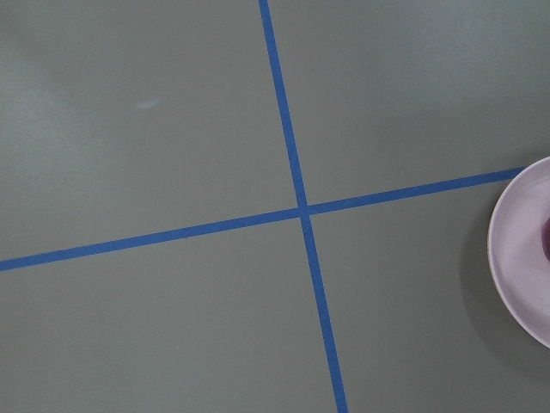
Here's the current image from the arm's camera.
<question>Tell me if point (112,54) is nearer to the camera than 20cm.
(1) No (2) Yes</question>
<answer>(1)</answer>
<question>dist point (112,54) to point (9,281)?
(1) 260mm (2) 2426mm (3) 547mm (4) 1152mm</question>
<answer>(1)</answer>
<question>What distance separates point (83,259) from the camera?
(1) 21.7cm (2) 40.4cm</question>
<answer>(2)</answer>
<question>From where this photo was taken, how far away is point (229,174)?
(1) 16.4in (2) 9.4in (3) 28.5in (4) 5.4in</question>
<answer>(1)</answer>
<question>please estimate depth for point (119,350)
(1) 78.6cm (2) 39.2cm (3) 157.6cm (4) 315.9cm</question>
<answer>(2)</answer>
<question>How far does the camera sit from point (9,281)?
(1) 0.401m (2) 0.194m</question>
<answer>(1)</answer>
